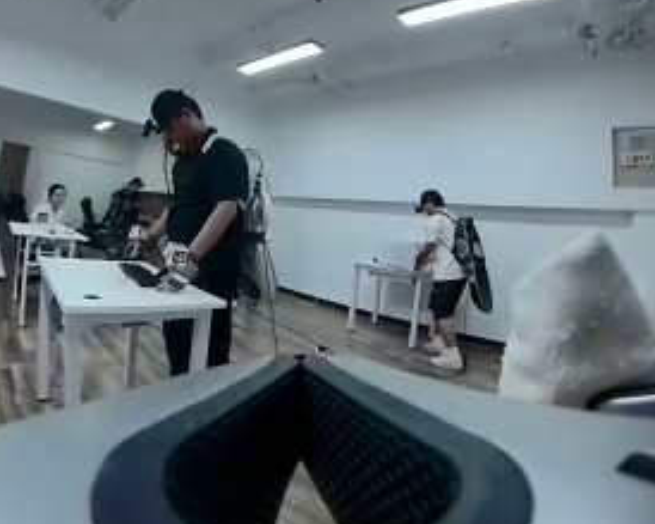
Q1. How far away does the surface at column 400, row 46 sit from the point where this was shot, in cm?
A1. The depth is 362.7 cm.

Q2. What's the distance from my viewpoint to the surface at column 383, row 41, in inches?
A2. That's 141.6 in.

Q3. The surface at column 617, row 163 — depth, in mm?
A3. Somewhere near 2863 mm.

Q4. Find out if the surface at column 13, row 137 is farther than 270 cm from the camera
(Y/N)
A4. Y.

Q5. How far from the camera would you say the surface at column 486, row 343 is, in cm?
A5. The surface at column 486, row 343 sits about 382.0 cm away.

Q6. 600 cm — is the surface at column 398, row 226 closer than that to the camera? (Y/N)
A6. Y.

